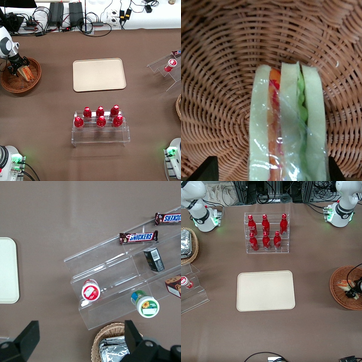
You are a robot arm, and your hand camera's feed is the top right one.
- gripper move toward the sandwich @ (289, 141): 1 in right; 1 in up; 2 in back
